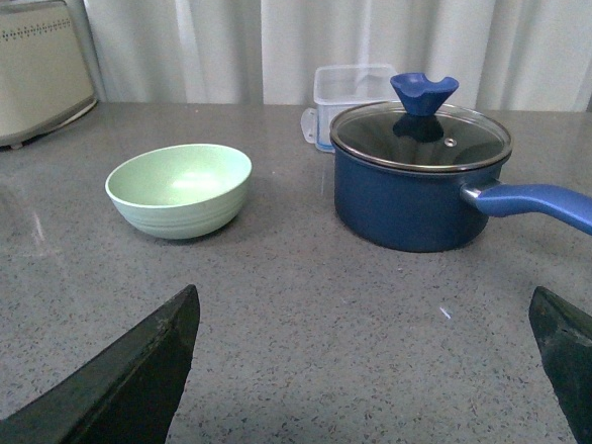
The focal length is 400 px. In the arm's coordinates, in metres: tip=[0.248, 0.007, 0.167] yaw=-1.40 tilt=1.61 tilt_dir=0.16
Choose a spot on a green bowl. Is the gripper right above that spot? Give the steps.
Green bowl: at (176, 191)
Going straight down, the gripper lands: below the image
Error right in the image ≈ -0.173 m
Error up in the image ≈ 0.319 m
Image right, in the arm's axes = (cos(yaw), sin(yaw)) = (cos(-1.40), sin(-1.40)) = (0.170, -0.985)
Image up, in the arm's axes = (-sin(yaw), cos(yaw)) = (0.985, 0.170)
Move = error right * image right + error up * image up = -0.173 * (0.170, -0.985) + 0.319 * (0.985, 0.170) = (0.285, 0.225) m
New position = tip + move = (0.248, 0.007) + (0.285, 0.225) = (0.533, 0.232) m
Length of the move = sqrt(0.285^2 + 0.225^2) = 0.363 m
Lined up (within 0.02 m)? 0.363 >= 0.02, so no
